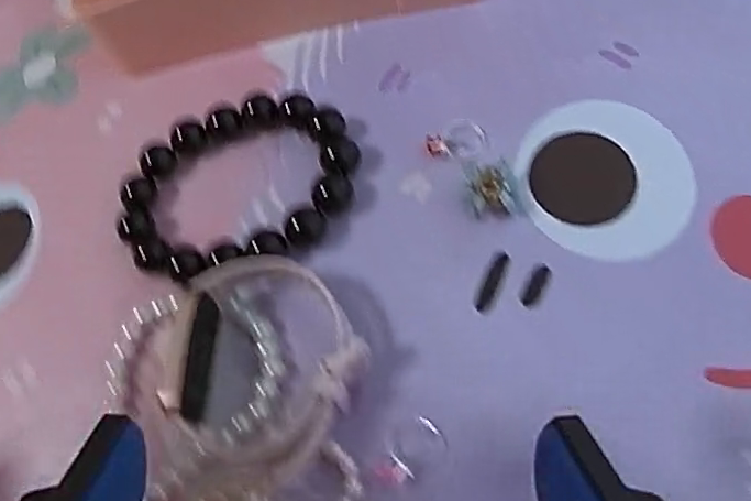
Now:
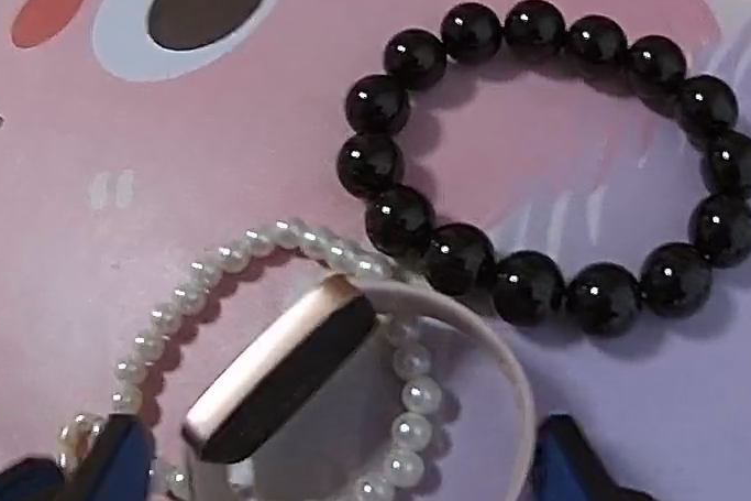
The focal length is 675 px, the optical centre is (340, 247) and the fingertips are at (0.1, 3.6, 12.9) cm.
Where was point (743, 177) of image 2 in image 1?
[333, 128]
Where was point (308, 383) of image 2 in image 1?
[206, 356]
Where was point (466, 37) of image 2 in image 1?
[157, 166]
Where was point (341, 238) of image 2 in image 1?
[168, 293]
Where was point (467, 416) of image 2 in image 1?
[290, 323]
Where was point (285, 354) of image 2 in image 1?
[188, 340]
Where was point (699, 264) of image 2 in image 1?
[338, 179]
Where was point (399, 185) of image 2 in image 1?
[174, 253]
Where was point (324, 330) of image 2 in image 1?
[199, 317]
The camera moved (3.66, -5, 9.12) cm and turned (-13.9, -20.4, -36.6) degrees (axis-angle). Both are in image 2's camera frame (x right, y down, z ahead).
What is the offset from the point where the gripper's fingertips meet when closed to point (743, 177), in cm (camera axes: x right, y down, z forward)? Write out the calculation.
Match in image 1: (333, 128)
Lens distortion: significant, but it mostly cancels in the depth
Corrected for the turn = (333, 128) rotated by (13.9, 20.4, 36.6) degrees = (720, 46)
Parallax in y = 46 - 177 = -131 px
Pixels from centre = 46 - 247 = -201 px
Depth = (focal length * move down - pixels from centre * move ahead) / parallax = (675 * (-5) - (-201) * 9.12) / (-131) = (-3375 - (-1833.12)) / (-131) = -1541.88 / (-131) = 11.8 cm
Right of the camera ≈ 8.1 cm
Down from the camera ≈ -1.4 cm
Offset = (right, down, depth) - fingertips = (8.1, -1.4, 11.8) - (0.1, 3.6, 12.9) = (8.0, -5.0, -1.1) cm
Would closing now pinch that exact spot? no
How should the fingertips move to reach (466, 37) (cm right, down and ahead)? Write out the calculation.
Match in image 1: (157, 166)
Lens distortion: too large to triangulate
Depth ≈ 15.3 cm
Right of the camera ≈ 3.0 cm
Down from the camera ≈ -5.0 cm
Offset = (right, down, depth) - fingertips = (3.0, -5.0, 15.3) - (0.1, 3.6, 12.9) = (2.9, -8.6, 2.4) cm
Would closing now pinch that exact spot? no
